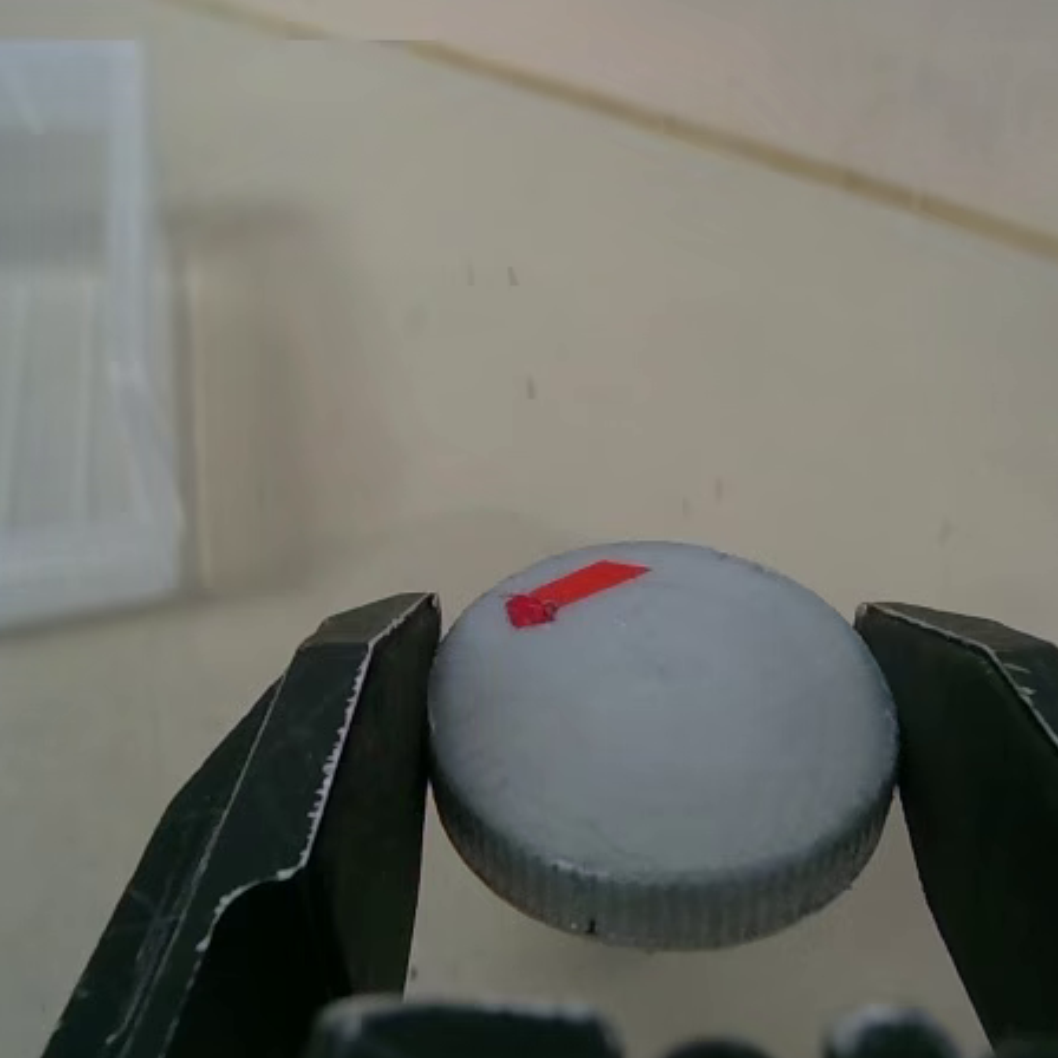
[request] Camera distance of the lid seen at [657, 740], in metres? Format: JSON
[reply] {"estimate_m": 0.083}
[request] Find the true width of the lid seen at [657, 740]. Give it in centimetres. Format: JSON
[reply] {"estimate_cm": 4.3}
